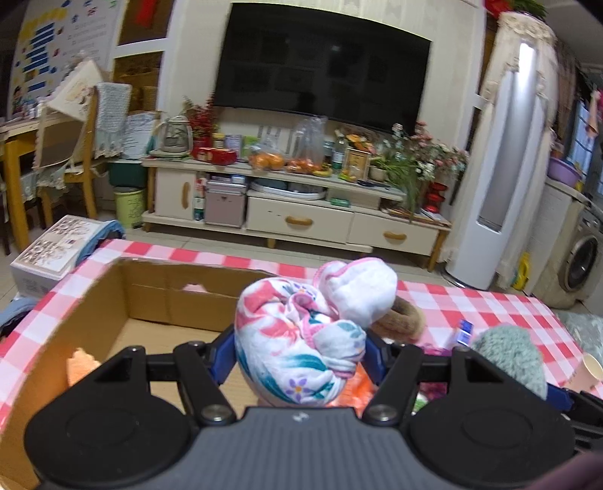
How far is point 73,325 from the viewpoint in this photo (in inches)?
7.52

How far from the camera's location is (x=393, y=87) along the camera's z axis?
123.5cm

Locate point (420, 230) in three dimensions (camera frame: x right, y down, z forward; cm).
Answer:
(63.5, -18.6, 139.3)

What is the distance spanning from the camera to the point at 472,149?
3.995 feet

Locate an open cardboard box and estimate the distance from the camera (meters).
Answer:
(166, 302), 0.314 meters

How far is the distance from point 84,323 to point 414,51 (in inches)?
68.54

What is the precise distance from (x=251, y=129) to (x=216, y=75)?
1.242 feet

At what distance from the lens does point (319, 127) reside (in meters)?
1.220

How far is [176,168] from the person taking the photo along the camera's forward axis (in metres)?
1.228

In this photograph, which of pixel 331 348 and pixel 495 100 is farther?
pixel 495 100

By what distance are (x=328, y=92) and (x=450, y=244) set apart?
3.460 ft

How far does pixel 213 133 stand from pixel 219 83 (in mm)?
292

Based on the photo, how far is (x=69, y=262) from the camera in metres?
0.410

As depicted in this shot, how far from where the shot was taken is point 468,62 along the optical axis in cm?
114.5

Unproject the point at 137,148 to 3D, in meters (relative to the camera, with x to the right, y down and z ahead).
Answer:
(-0.918, -0.658, 1.302)

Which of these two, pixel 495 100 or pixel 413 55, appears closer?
pixel 495 100

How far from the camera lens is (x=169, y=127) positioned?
1238 millimetres

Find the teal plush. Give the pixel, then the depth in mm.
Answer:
[509,354], 164 mm

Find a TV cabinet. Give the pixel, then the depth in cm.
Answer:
[302,219], 134.3 cm

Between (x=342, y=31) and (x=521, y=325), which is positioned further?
(x=342, y=31)

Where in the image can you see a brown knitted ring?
(405, 320)
